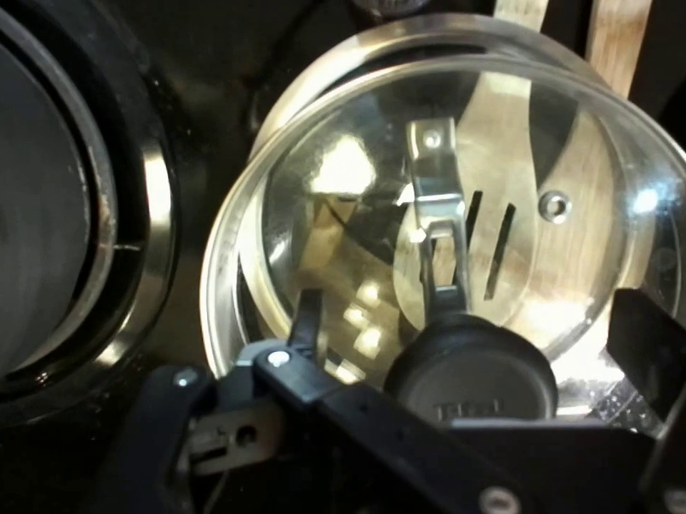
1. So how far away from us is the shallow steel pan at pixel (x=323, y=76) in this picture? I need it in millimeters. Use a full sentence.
The shallow steel pan at pixel (x=323, y=76) sits 210 mm from the camera.
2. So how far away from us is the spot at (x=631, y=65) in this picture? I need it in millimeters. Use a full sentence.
The spot at (x=631, y=65) sits 202 mm from the camera.
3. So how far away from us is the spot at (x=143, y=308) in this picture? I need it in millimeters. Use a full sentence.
The spot at (x=143, y=308) sits 253 mm from the camera.
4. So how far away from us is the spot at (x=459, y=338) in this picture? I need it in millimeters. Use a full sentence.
The spot at (x=459, y=338) sits 151 mm from the camera.
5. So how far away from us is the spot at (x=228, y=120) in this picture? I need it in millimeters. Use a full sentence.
The spot at (x=228, y=120) sits 231 mm from the camera.
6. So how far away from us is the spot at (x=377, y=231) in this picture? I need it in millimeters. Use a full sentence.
The spot at (x=377, y=231) sits 229 mm from the camera.
